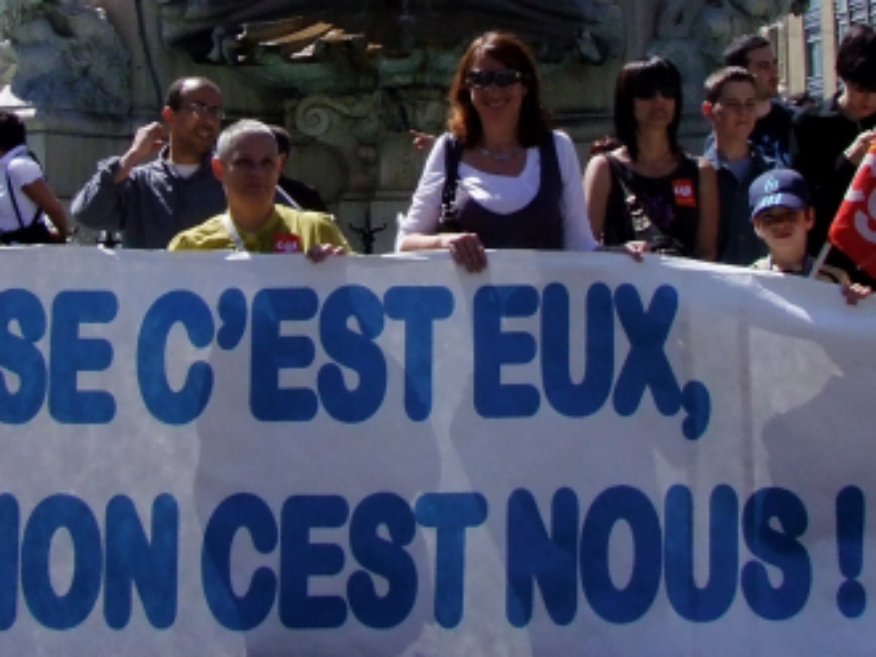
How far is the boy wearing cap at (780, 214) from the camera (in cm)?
667.4
